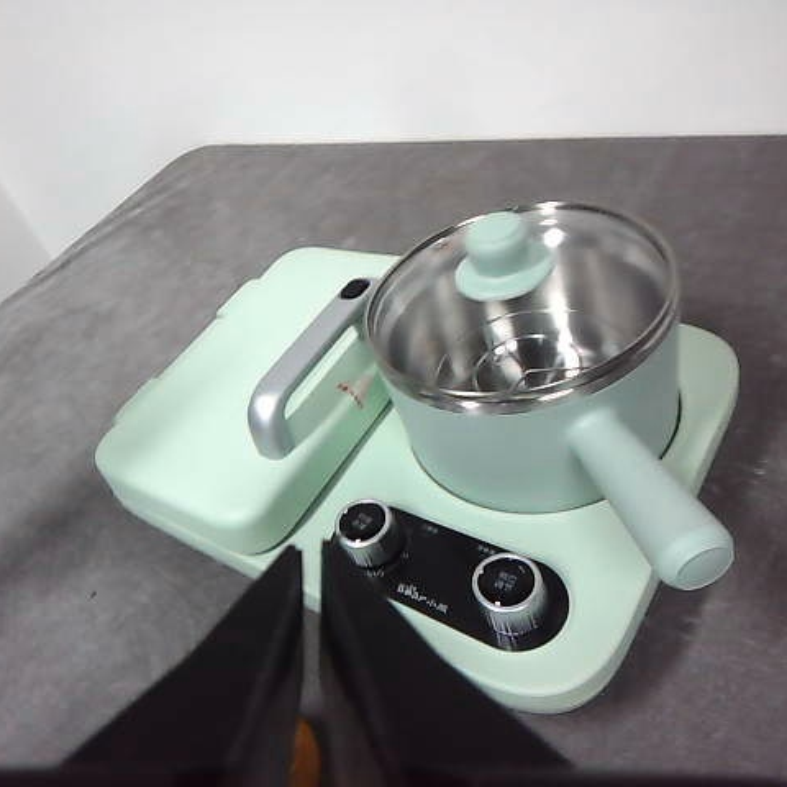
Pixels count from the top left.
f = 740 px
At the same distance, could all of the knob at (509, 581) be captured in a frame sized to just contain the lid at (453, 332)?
yes
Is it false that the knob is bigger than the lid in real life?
yes
